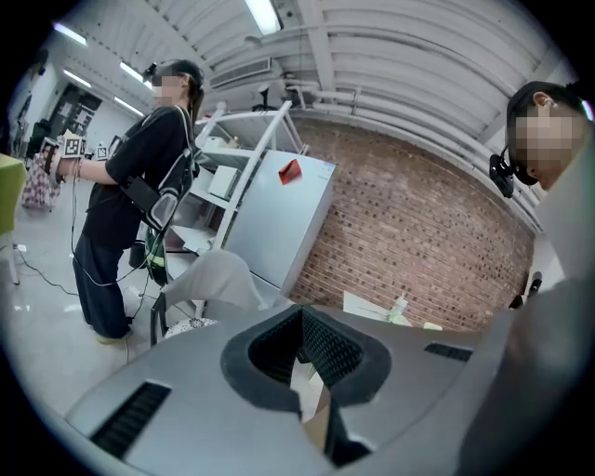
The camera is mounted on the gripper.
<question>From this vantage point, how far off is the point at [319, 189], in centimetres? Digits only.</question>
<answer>83</answer>
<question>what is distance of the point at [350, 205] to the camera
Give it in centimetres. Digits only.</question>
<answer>138</answer>
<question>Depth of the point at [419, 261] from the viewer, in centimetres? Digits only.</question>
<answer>115</answer>
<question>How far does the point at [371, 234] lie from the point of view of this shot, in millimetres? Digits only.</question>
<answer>1303</answer>
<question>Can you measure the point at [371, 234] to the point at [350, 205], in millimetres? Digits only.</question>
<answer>357</answer>
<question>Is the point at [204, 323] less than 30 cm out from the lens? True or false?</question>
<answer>False.</answer>
